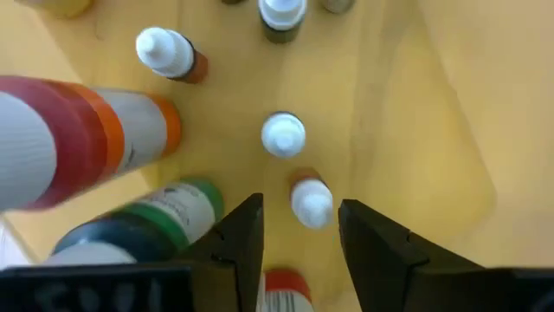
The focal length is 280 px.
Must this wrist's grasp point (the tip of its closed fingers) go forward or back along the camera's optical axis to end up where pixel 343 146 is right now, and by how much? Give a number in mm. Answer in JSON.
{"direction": "forward", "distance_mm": 40}

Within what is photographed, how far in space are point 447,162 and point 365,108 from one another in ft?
0.180

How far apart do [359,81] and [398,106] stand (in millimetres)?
25

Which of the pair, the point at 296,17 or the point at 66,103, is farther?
the point at 296,17

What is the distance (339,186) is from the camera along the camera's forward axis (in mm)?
154

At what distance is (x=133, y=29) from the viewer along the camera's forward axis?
13.7 centimetres

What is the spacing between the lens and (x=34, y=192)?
61 mm

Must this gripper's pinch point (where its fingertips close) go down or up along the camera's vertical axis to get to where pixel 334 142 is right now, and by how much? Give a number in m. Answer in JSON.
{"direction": "up", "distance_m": 0.028}

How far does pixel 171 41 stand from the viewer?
3.97 inches

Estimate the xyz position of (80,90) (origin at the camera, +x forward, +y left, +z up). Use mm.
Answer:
(78, 56, 19)

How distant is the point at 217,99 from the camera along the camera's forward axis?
14.4 cm

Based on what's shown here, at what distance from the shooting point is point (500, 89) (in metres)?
0.147

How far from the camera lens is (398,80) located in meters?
0.145

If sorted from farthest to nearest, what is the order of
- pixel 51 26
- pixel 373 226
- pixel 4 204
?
pixel 51 26, pixel 373 226, pixel 4 204

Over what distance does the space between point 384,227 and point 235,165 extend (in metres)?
0.091

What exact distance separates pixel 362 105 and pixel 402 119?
0.075ft

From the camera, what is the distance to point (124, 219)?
0.080m

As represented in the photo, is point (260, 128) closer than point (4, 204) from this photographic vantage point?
No

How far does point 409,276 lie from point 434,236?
118 mm

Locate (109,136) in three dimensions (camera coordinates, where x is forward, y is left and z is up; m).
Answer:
(0.080, 0.049, 0.006)

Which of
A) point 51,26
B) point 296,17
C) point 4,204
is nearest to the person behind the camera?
point 4,204

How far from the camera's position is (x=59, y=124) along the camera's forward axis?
66mm

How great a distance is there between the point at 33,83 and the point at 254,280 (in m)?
0.078

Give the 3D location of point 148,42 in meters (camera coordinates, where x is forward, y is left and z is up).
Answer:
(0.095, 0.045, 0.040)

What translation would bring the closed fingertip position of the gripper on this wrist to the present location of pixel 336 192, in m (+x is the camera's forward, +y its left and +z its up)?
(0.045, -0.021, 0.000)

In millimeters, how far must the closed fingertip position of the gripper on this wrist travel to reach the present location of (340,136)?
55

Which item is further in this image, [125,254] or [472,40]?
[472,40]
